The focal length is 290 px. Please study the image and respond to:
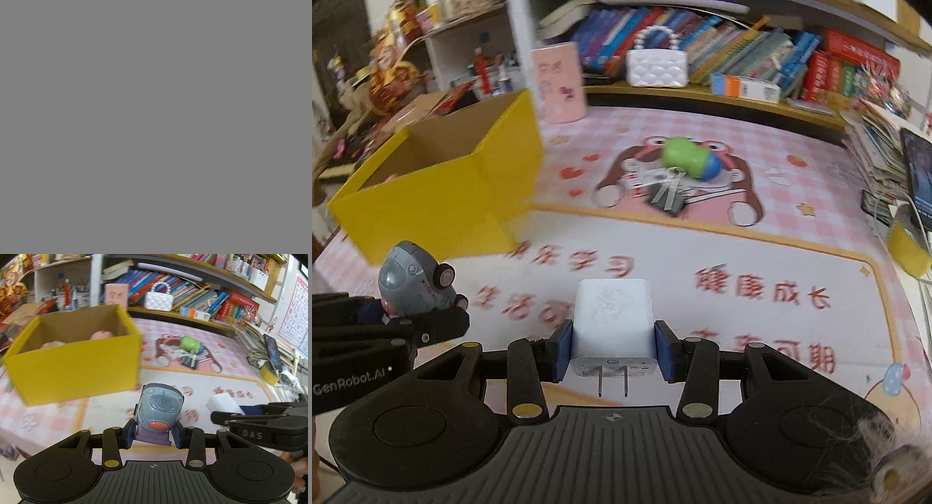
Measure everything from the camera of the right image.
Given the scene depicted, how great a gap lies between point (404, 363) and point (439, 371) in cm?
4.8

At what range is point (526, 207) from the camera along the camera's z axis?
335mm

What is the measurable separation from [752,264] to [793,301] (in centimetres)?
5.5

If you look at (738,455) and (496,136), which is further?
(496,136)

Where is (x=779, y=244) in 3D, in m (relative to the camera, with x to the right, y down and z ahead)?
(0.180, -0.014, 0.273)

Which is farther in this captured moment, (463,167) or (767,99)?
(767,99)

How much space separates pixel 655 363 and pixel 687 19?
65.5cm

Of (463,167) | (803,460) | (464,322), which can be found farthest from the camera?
(463,167)

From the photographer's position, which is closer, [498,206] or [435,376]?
[435,376]

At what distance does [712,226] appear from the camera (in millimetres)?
298

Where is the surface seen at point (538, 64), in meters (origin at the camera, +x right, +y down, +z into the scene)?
(-0.138, -0.362, 0.441)

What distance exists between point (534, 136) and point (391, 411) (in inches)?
15.55

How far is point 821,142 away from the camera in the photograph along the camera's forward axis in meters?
0.441

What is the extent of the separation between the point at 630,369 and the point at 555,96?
1.708 ft

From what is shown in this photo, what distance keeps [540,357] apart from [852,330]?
26.9 centimetres

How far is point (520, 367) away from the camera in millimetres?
75

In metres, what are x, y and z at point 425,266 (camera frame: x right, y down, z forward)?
(-0.103, 0.004, 0.137)

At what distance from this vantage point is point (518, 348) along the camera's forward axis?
8.7 centimetres

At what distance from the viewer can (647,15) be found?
465mm

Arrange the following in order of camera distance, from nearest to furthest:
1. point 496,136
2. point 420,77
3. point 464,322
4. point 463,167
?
point 464,322 < point 463,167 < point 496,136 < point 420,77

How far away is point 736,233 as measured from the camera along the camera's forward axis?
28.7 centimetres

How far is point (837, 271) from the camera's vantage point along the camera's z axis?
24.0cm

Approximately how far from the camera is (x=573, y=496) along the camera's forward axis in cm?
3.4
